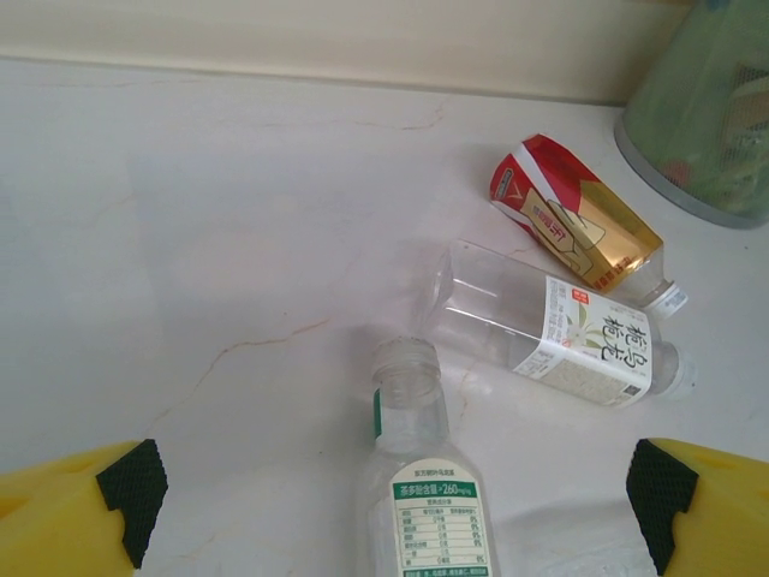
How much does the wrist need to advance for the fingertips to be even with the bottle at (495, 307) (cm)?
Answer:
Still 20.4 centimetres.
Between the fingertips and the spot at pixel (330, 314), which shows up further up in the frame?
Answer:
In the frame, the spot at pixel (330, 314) appears further up.
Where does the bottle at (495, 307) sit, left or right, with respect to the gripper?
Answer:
Hmm, right.
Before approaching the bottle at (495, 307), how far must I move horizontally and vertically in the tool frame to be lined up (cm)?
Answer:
It's 6.9 centimetres right and 7.3 centimetres down in the gripper's frame.
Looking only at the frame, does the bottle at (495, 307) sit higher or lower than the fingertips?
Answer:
The bottle at (495, 307) is higher in the frame.
